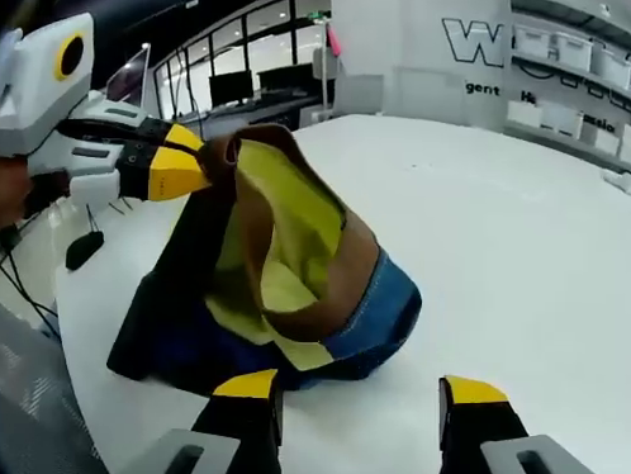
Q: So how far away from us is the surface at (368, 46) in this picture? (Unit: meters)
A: 2.017 m.
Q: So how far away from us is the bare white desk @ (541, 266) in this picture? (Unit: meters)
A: 0.210 m.
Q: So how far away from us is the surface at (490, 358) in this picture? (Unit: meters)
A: 0.147 m.
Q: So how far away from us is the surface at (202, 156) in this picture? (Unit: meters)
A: 0.146 m.
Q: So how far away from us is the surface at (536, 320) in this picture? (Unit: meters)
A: 0.161 m.
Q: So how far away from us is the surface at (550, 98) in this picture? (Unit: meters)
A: 1.433 m.
